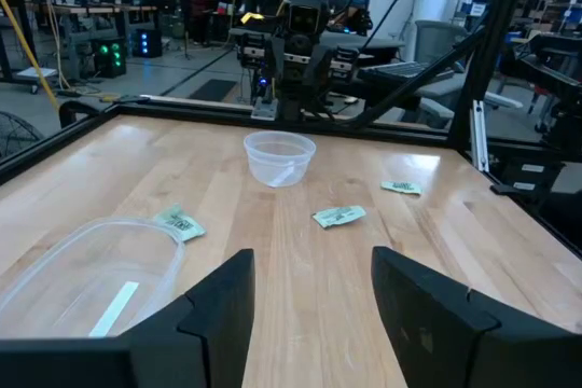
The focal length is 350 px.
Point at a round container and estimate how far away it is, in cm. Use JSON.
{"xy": [269, 155], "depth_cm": 48.8}
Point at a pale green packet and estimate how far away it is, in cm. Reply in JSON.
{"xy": [171, 217], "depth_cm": 41.7}
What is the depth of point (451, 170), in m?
0.635
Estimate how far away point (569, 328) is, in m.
0.319
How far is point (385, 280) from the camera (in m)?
0.094
